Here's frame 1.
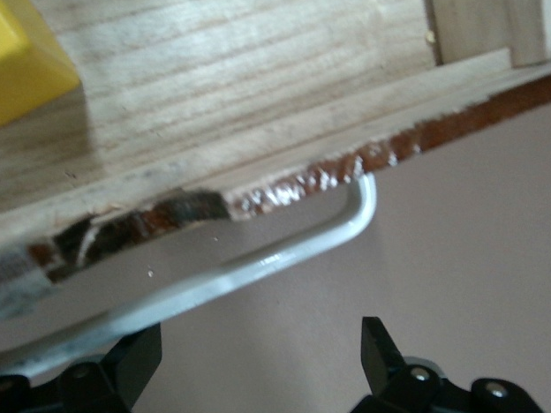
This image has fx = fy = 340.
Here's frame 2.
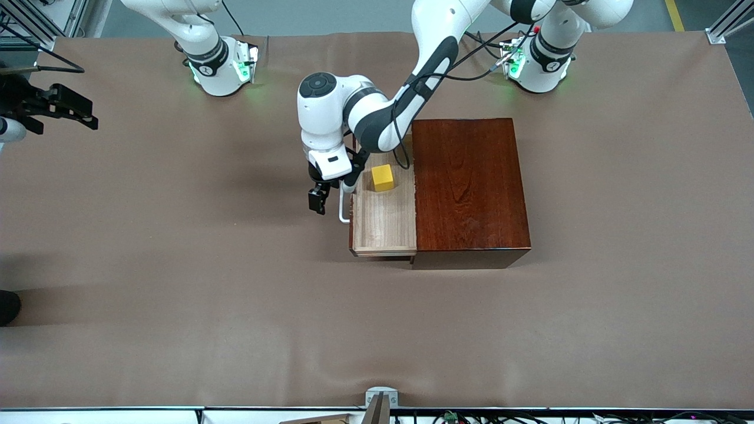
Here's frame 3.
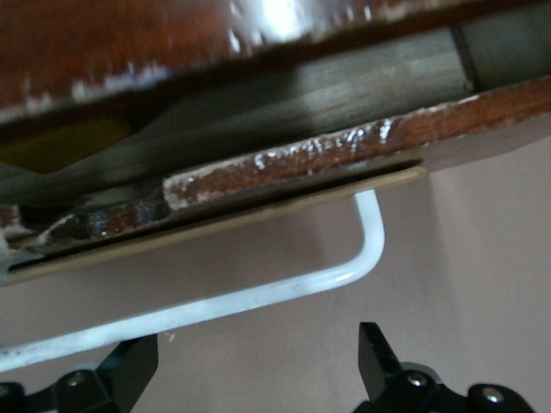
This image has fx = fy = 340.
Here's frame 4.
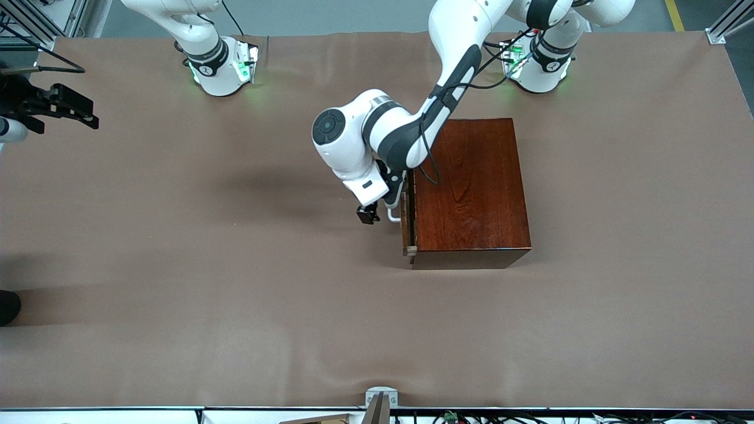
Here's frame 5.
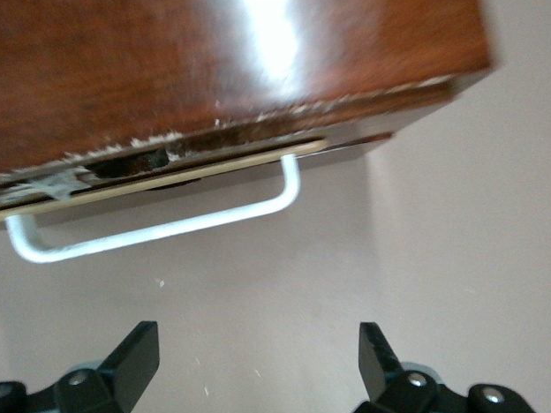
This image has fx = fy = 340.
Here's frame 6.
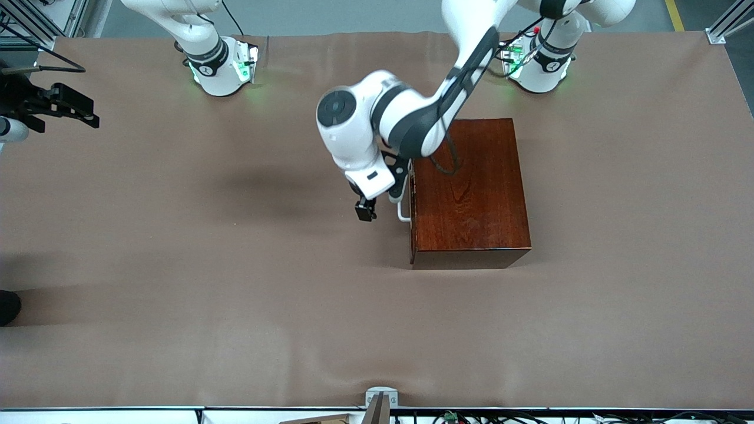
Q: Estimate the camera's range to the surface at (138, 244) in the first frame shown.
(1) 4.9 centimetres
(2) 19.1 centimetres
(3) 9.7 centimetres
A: (3)
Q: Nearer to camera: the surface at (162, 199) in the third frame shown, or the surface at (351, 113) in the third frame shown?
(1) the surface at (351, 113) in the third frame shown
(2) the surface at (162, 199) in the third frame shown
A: (2)
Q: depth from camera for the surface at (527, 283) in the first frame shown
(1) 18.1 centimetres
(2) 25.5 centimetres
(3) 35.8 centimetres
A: (3)
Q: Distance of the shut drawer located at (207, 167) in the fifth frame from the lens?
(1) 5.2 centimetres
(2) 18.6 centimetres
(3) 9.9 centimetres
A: (2)
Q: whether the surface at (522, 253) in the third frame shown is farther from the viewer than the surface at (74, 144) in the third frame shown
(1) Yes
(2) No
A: (1)
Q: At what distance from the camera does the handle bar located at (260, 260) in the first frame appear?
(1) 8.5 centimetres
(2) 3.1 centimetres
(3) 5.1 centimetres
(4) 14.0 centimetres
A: (4)
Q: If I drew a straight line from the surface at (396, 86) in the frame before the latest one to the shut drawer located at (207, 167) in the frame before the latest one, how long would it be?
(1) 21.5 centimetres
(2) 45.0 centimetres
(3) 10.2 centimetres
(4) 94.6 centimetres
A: (3)
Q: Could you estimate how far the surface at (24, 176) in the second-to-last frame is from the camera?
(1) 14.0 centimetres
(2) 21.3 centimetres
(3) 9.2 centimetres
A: (1)
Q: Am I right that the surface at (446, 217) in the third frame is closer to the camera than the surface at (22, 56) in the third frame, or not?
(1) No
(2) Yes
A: (1)
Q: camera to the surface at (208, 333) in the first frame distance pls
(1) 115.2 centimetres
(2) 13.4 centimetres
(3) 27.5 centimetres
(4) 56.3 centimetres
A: (3)
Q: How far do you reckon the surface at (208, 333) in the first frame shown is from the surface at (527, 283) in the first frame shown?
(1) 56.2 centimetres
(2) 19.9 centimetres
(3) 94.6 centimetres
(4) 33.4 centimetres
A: (4)
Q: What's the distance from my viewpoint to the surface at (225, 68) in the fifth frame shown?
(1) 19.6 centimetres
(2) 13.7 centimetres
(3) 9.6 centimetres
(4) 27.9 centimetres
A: (2)
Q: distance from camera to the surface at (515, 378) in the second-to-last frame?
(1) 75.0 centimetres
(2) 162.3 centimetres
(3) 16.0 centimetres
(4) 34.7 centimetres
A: (4)
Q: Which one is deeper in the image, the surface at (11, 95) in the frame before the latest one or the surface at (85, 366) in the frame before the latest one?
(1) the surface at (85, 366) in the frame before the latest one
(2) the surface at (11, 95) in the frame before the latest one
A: (1)
